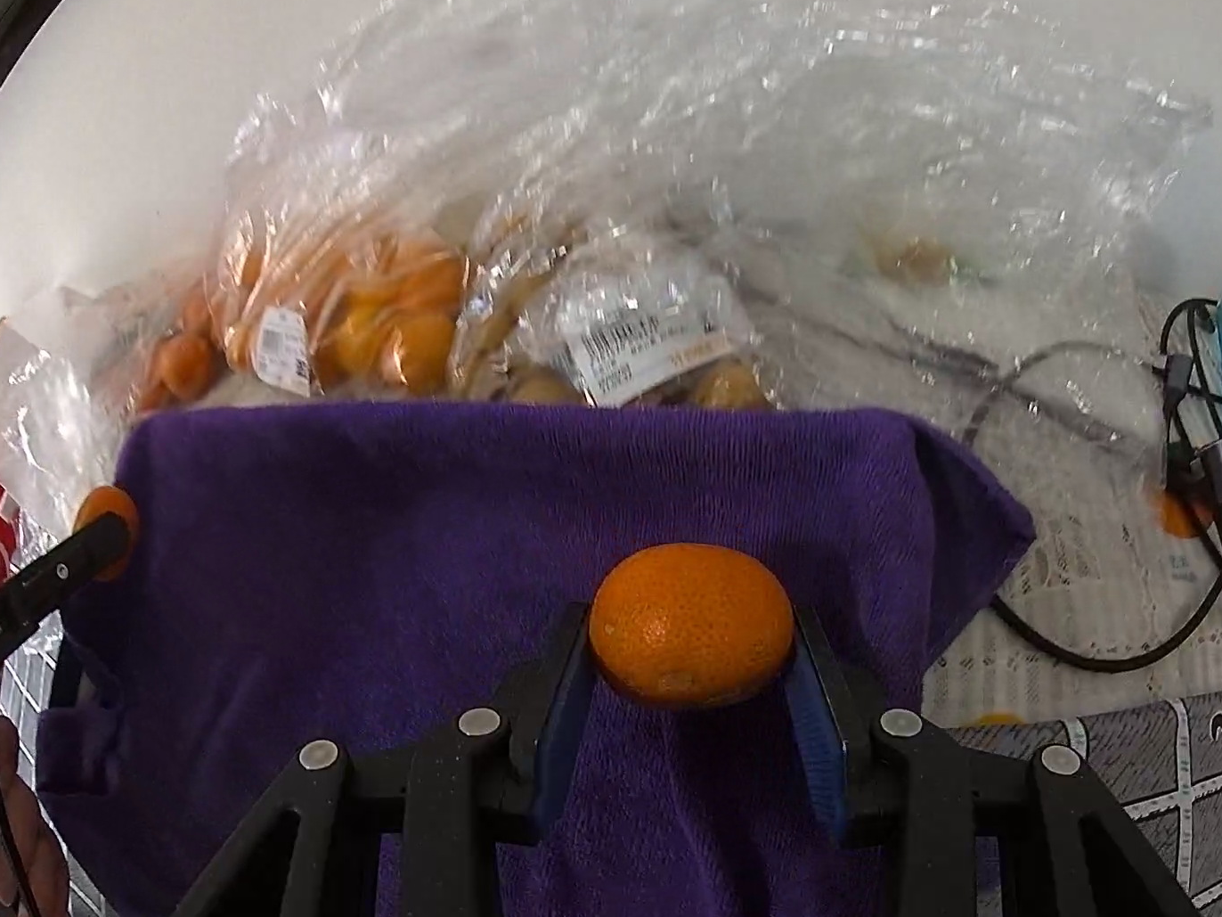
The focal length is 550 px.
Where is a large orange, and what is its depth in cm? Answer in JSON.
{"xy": [690, 626], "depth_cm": 9.6}
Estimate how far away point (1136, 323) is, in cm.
15.9
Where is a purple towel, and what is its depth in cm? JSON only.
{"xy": [339, 570], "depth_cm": 15.5}
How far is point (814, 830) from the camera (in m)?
0.10
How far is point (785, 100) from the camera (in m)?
0.14
